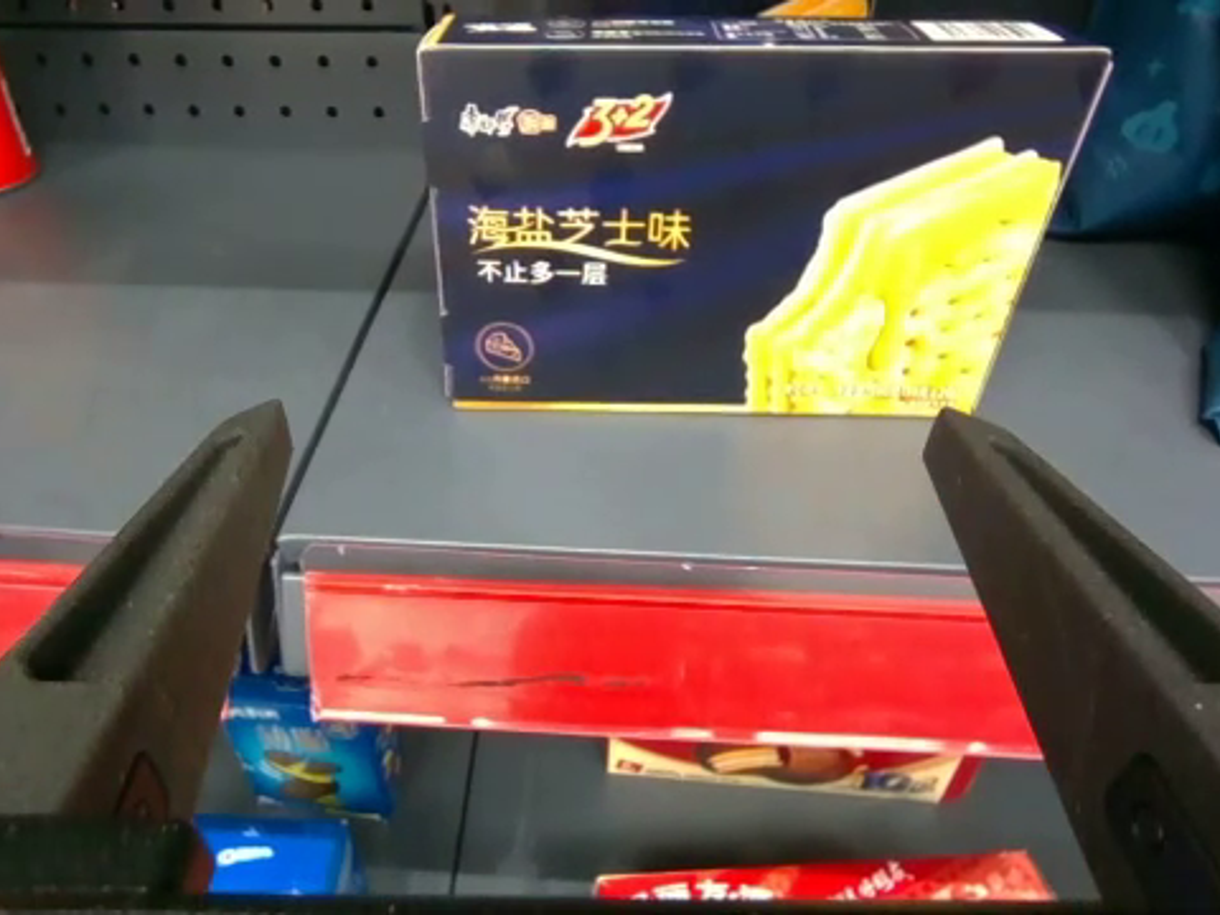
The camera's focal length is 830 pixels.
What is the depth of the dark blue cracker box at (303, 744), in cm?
53.8
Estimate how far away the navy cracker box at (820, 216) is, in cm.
22.1
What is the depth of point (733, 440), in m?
0.253
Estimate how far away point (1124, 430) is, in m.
0.256
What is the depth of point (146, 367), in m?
0.287
